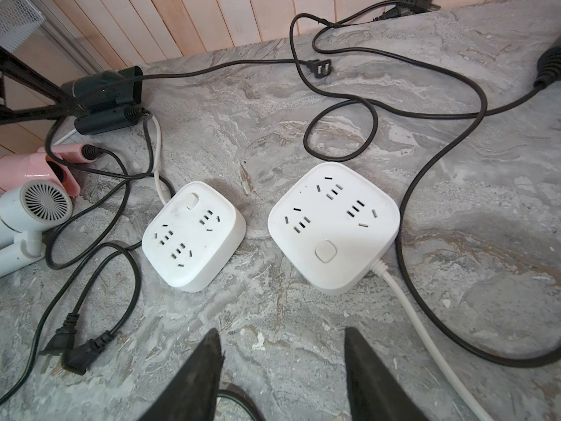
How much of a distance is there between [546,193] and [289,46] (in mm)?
394

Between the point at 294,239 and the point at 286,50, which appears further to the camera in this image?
the point at 286,50

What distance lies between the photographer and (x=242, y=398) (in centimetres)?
19.6

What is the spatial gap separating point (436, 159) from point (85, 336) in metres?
0.41

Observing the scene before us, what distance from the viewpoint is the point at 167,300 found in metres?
0.26

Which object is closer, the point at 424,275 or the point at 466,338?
the point at 466,338

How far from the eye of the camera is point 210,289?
0.25 meters

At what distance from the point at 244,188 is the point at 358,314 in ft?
0.60

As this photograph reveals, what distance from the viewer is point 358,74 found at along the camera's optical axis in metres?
0.33

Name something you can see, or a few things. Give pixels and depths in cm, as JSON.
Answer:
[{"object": "loose plug", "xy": [321, 67], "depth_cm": 34.8}]

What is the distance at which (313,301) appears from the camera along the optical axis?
0.702ft

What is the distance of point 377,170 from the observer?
0.826 feet

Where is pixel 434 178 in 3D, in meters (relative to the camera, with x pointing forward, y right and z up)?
(0.229, 0.152, 0.030)

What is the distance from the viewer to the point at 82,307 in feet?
0.95

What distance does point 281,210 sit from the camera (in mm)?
230

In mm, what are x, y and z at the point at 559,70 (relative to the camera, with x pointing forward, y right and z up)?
(216, 263, 123)

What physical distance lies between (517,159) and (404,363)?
0.20 meters

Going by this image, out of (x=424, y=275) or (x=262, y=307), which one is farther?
(x=262, y=307)
